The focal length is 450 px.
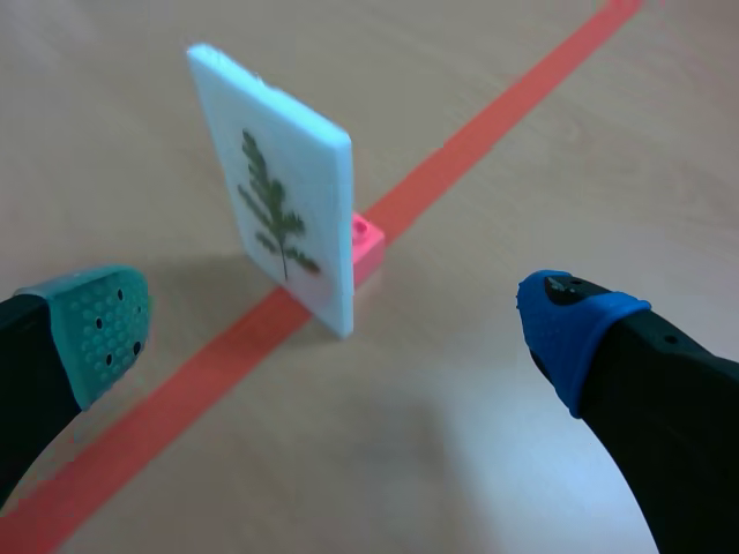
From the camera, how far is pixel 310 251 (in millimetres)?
139

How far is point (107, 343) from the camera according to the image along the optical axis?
0.099 meters

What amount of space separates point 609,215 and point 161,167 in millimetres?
218

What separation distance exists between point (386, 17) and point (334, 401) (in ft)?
0.845

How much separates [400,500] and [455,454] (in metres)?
0.024

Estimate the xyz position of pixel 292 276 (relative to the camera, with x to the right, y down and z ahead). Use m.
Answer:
(-0.031, 0.001, 0.167)

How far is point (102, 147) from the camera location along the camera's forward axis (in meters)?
0.227

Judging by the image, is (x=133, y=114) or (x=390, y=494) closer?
(x=390, y=494)

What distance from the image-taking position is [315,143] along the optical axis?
9.7 centimetres

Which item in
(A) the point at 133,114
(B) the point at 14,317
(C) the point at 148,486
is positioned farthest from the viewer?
(A) the point at 133,114

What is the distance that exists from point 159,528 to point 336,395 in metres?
0.068

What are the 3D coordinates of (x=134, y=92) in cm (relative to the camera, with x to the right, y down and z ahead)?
(-13.6, -10.2, 25.1)

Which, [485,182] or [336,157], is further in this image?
[485,182]

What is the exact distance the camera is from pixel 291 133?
0.101 meters

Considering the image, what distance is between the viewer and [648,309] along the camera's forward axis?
3.27 inches

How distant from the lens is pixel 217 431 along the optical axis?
6.10 inches

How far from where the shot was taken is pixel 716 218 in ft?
0.698

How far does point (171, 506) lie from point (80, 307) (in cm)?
8.4

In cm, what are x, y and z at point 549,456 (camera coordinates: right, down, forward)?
(5.9, 6.2, 15.4)

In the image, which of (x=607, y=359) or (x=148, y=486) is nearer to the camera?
(x=607, y=359)

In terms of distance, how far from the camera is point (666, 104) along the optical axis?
258mm

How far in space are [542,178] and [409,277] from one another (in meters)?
0.091

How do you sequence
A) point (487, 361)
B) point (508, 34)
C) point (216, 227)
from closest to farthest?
point (487, 361) < point (216, 227) < point (508, 34)
